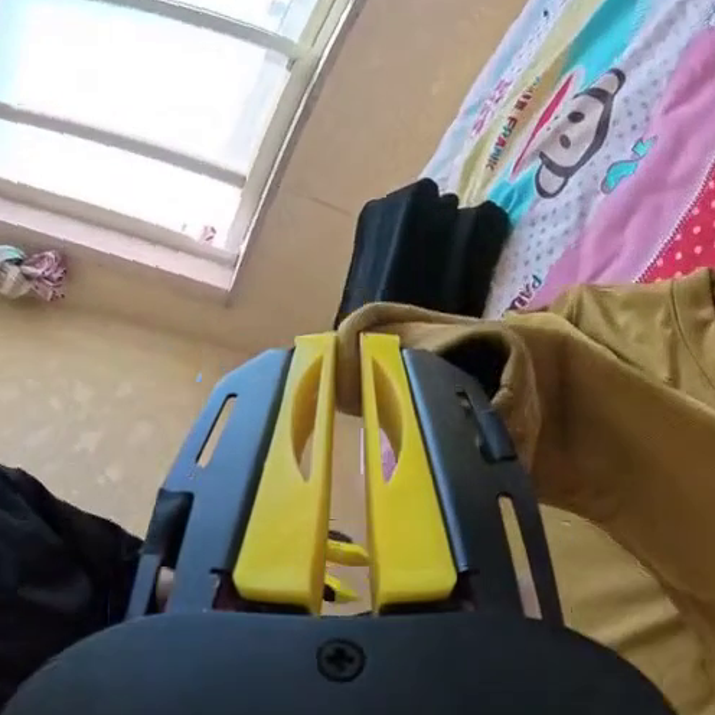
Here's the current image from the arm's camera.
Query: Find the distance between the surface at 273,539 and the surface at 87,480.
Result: 1293 mm.
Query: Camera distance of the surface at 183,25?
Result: 914 mm.
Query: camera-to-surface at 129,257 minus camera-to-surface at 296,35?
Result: 253 mm.
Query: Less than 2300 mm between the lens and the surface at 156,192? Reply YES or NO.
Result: YES.
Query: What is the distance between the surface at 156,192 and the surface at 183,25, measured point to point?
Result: 594 mm.
